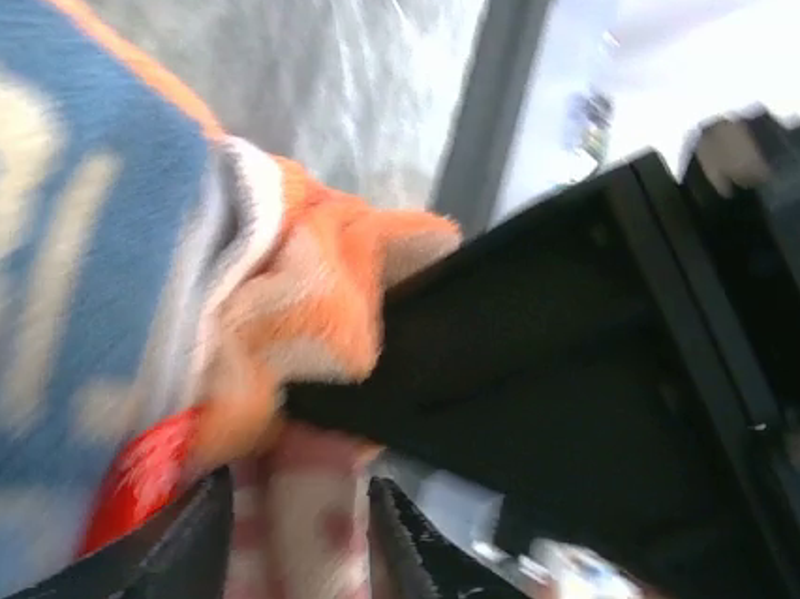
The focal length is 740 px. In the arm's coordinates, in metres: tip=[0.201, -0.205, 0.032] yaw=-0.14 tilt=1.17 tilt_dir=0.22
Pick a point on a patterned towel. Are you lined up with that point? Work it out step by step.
Patterned towel: at (12, 258)
Where the gripper would land if it went straight down: (295, 492)
Error right in the picture ≈ -0.037 m
Error up in the picture ≈ 0.058 m
Picture right, in the arm's axes = (cos(yaw), sin(yaw)) = (cos(-0.14), sin(-0.14)) = (0.990, -0.140)
Picture up, in the arm's axes = (-sin(yaw), cos(yaw)) = (0.140, 0.990)
Move = error right × picture right + error up × picture up = -0.037 × (0.990, -0.140) + 0.058 × (0.140, 0.990) = (-0.029, 0.063) m
Goal = tip + move = (0.201, -0.205) + (-0.029, 0.063) = (0.172, -0.142) m
Distance to move = √((-0.029)² + 0.063²) = 0.069 m
Lined up (within 0.02 m)? 0.069 ≥ 0.02, so no
